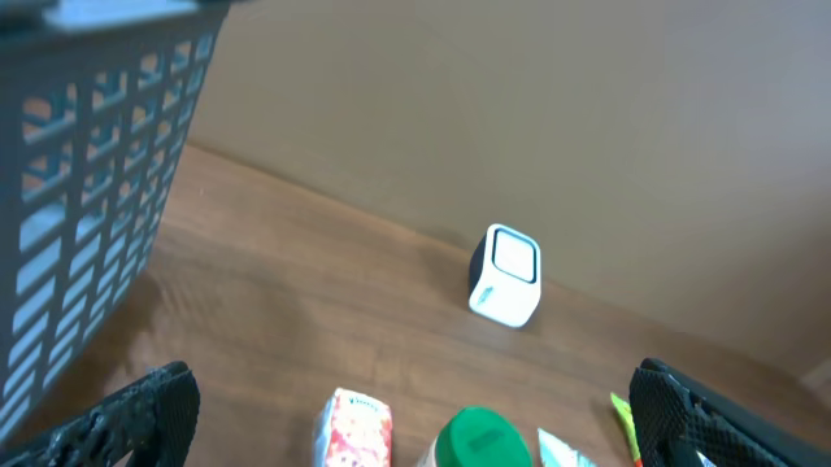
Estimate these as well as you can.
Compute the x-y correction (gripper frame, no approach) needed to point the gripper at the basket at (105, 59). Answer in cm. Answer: 11.6 cm left, 6.2 cm up
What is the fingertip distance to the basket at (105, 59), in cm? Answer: roughly 16.5 cm
